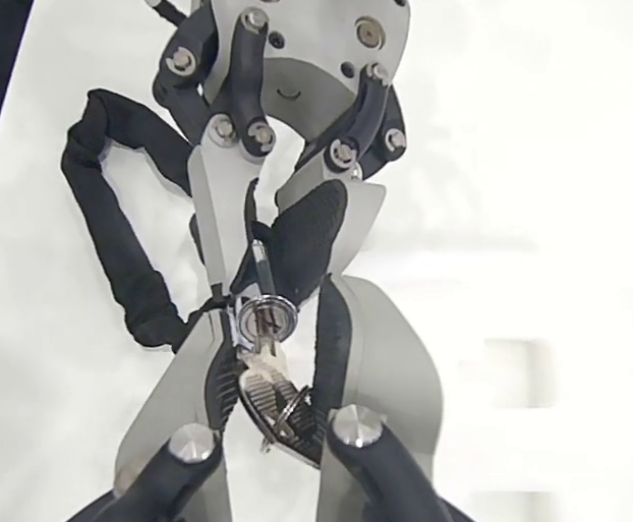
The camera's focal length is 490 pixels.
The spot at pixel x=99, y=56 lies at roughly 13.6 inches from the camera.
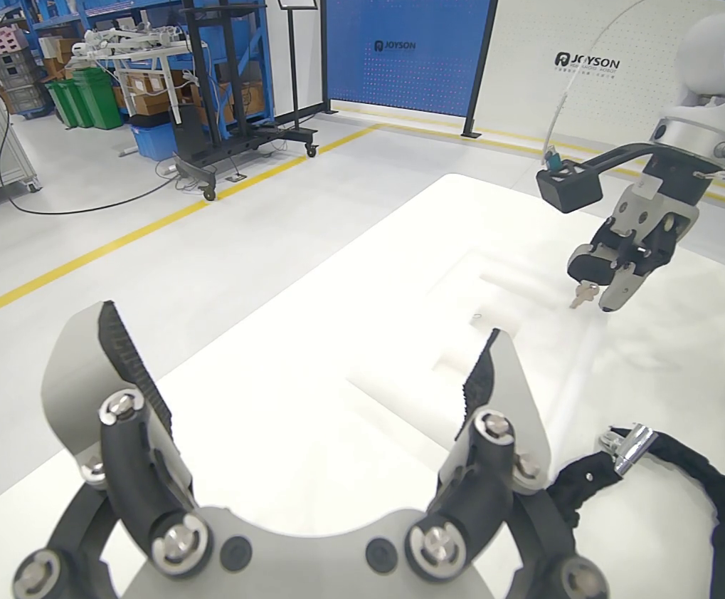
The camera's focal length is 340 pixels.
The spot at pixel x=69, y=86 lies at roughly 123.0 inches from the camera.
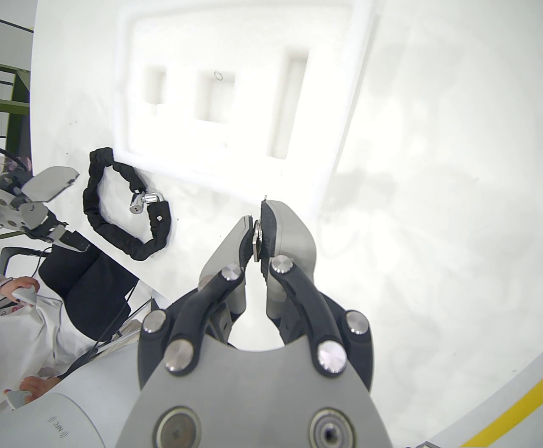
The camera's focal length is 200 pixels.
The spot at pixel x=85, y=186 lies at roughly 16.5 inches from the camera.
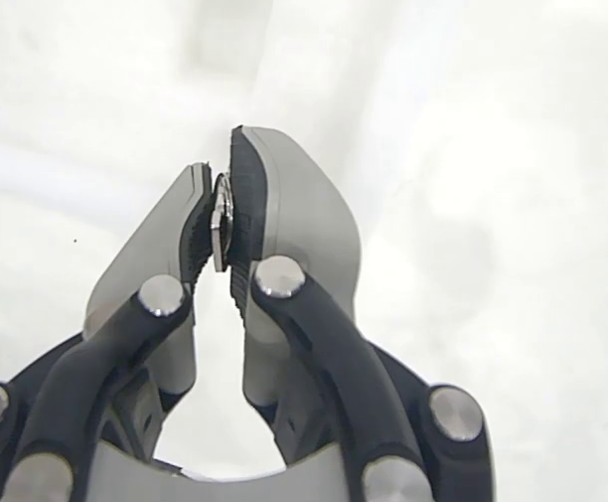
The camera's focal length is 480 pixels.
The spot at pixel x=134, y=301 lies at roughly 3.3 inches from the camera.
